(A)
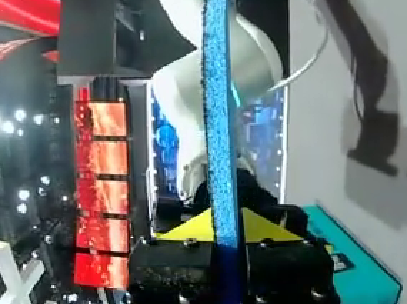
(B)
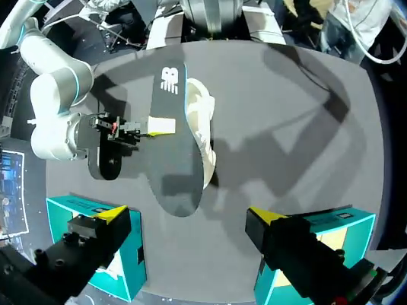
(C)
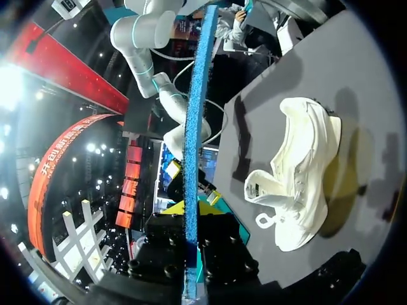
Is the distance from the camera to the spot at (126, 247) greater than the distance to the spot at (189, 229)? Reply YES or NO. YES
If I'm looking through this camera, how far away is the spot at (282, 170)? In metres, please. 0.20
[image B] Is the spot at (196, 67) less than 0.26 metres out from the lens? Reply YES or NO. NO
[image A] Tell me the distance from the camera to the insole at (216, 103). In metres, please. 0.09
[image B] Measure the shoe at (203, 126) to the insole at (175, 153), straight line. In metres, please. 0.15
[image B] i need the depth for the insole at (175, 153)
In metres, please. 0.23
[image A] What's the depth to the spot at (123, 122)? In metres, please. 5.72
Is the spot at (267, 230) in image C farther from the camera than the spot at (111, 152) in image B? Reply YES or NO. YES
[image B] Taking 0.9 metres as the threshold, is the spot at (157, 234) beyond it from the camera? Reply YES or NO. NO
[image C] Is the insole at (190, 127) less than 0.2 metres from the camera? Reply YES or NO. YES
